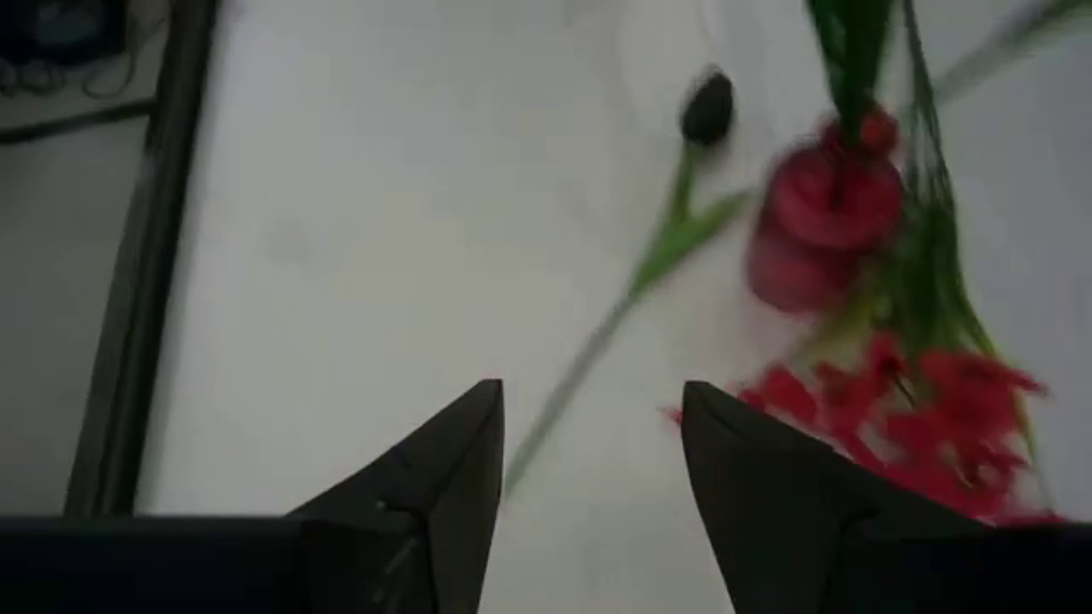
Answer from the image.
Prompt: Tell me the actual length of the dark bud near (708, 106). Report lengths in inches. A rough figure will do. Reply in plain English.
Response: The estimated length of the dark bud near (708, 106) is 2 inches.

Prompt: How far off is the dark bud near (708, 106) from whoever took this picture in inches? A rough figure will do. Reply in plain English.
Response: In this image, the depth of the dark bud near (708, 106) is roughly 13 inches.

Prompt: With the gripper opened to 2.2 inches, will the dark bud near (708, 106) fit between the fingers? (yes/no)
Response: Yes

